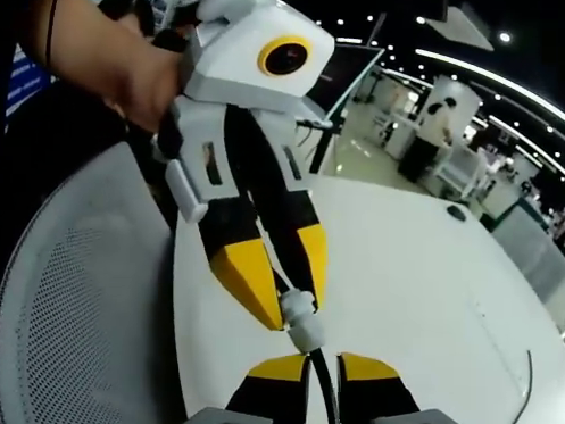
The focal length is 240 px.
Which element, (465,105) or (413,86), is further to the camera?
(413,86)

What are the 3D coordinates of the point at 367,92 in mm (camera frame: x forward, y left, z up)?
(4988, -1916, 2917)

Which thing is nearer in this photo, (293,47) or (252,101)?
(293,47)

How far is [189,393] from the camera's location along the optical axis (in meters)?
0.18

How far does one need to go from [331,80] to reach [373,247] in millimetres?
468

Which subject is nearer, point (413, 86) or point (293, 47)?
point (293, 47)

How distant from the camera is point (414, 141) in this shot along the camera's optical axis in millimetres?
3172

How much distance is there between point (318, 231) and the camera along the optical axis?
13.8 centimetres

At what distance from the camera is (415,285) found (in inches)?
15.97

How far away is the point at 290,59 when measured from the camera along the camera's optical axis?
0.342ft

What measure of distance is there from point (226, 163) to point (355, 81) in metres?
0.51

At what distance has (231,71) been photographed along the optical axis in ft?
0.32

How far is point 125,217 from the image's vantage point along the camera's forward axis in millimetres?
257

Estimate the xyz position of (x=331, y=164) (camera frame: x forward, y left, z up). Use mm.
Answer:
(2744, -561, 567)

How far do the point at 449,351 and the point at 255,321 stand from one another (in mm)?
336

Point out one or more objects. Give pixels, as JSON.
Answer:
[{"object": "thin black cable", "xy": [331, 412]}]

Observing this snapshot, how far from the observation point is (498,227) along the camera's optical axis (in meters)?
0.80

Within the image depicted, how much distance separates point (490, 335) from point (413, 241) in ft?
1.03
